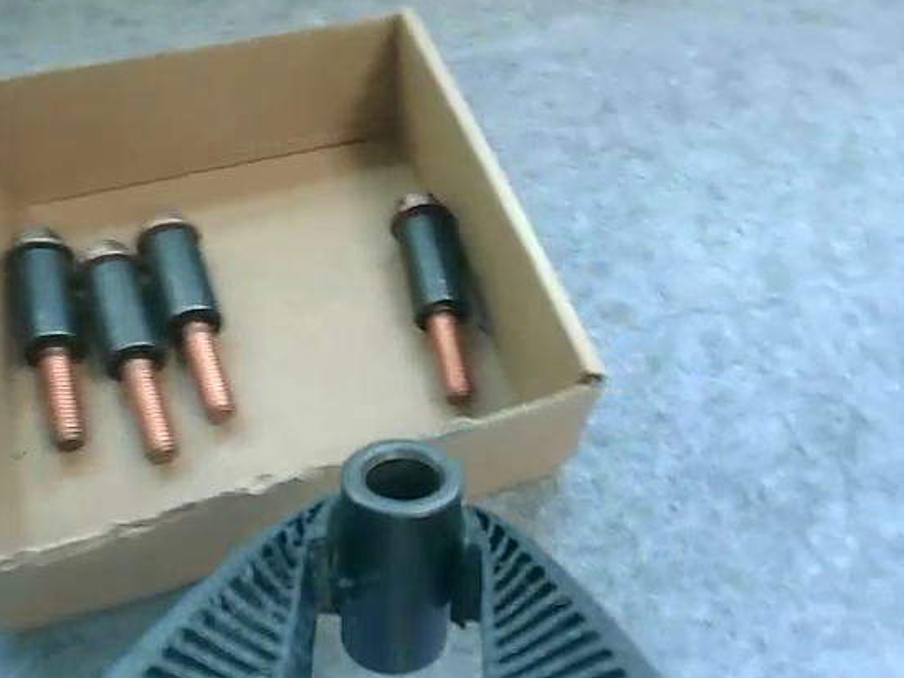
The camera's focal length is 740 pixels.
Query: I'm about to grab the dark sleeve. How wide is it? (Unit: centimeters) A rough figure will do.
Result: About 2 cm.
Query: Work out how long the dark sleeve is. (Unit: centimeters) A rough figure will do.
Result: About 4 cm.
Query: Identify whichever of the box and the dark sleeve lies farther from the camera.
Result: The box.
